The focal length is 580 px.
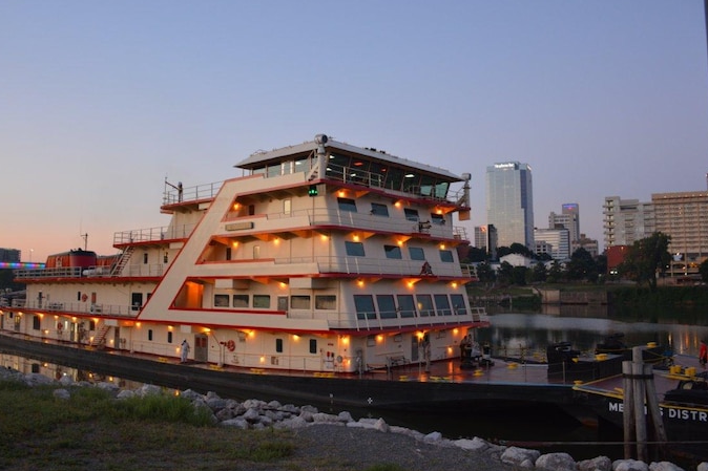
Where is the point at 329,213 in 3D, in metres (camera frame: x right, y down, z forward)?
(-0.97, -0.86, 22.56)

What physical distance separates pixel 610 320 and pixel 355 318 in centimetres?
5625

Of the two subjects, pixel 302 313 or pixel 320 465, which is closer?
pixel 320 465

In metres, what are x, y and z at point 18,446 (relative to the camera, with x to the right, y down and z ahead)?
(-5.75, 3.62, 9.80)

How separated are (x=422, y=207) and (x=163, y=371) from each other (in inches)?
553

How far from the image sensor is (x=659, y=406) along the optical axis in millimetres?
15490

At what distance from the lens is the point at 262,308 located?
955 inches

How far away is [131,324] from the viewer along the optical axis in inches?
1190

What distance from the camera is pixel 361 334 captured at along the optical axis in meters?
21.1

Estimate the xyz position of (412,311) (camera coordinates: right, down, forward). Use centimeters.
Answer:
(240, 312, 2413)

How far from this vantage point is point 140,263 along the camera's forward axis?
104 feet

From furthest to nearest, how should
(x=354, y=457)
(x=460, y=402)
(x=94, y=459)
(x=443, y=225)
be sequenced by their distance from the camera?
1. (x=443, y=225)
2. (x=460, y=402)
3. (x=354, y=457)
4. (x=94, y=459)

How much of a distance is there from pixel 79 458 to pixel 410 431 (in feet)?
29.8

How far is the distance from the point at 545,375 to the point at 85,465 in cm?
1568

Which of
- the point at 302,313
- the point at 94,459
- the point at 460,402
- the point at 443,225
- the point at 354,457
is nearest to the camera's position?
the point at 94,459

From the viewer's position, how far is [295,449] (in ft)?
36.8

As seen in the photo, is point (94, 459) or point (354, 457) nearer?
point (94, 459)

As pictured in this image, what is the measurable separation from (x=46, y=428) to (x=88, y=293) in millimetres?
25334

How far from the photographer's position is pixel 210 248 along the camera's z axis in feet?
86.2

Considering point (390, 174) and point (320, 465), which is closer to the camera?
point (320, 465)

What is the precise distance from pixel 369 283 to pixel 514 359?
721cm

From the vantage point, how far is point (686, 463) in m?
15.6

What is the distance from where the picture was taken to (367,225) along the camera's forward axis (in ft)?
77.2
